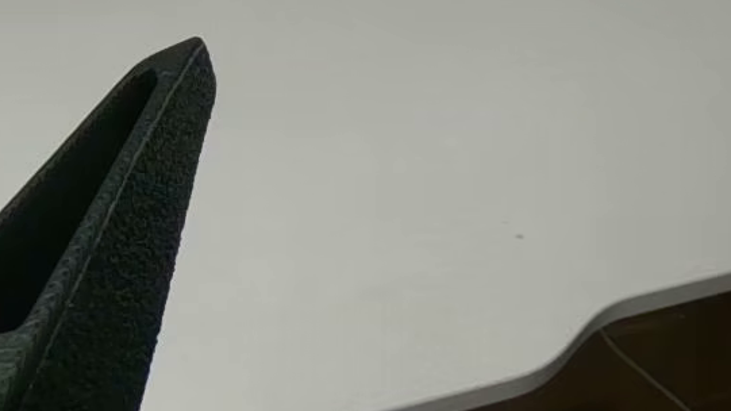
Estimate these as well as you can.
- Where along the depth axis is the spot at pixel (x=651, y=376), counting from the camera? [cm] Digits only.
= 118.6
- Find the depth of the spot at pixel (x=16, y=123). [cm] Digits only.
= 49.6
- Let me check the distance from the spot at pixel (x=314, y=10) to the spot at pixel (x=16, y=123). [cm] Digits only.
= 18.1
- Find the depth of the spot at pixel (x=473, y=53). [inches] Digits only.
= 20.6
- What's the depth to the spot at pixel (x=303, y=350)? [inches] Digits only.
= 15.9
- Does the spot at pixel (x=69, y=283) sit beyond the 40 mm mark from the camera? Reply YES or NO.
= YES
